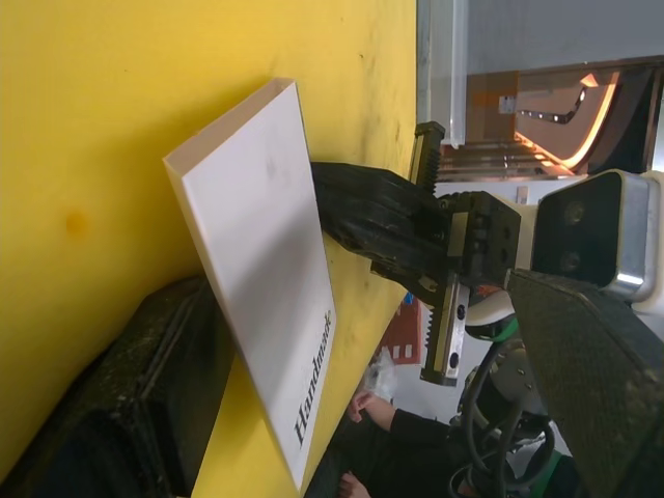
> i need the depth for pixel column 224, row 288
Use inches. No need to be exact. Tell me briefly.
Depth: 3 inches.
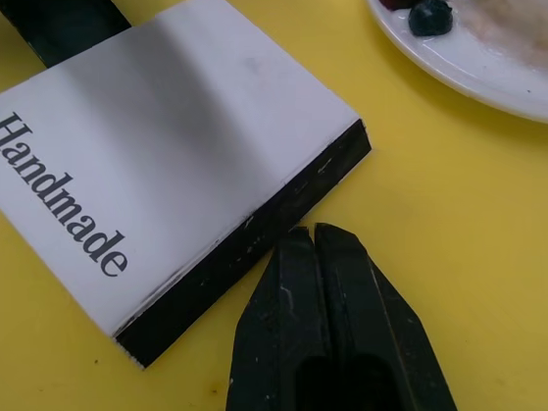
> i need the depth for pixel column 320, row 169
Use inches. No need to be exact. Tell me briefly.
Depth: 4 inches.
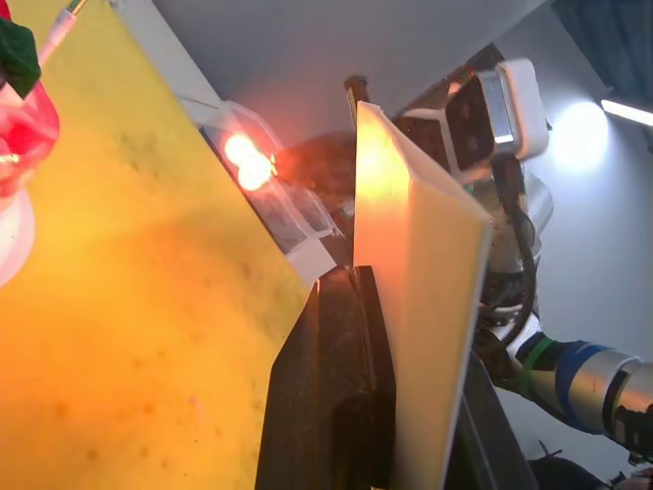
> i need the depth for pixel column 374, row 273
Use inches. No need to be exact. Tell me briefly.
Depth: 3 inches.
